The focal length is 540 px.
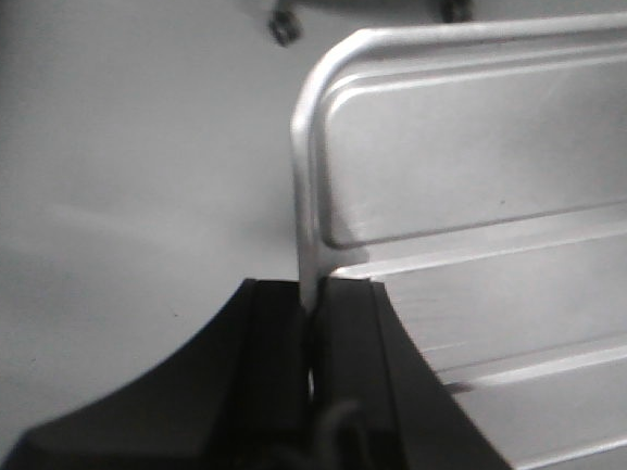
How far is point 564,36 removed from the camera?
5.88 inches

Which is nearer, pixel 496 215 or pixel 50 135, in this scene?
pixel 496 215

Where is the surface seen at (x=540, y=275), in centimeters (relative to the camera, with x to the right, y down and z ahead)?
(7.3, 1.3, 17.6)

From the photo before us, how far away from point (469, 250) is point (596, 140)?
5.0 centimetres

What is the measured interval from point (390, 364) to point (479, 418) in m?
0.114

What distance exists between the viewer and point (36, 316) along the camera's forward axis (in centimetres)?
102.2

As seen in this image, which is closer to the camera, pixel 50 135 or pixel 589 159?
pixel 589 159

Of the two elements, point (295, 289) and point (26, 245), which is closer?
point (295, 289)

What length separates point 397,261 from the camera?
0.157 m

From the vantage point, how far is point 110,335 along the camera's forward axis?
3.402ft

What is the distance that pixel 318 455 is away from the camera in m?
0.080

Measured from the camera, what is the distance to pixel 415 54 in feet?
0.457

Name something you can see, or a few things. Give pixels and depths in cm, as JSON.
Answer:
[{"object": "silver tray", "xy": [488, 185], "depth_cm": 15.9}]

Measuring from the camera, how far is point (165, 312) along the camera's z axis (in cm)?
95.8

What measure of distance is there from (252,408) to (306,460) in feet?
0.038

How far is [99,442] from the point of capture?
6.5 cm

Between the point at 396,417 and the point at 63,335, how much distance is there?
1081mm

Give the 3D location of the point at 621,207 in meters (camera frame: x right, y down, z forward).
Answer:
(0.099, -0.009, 0.176)
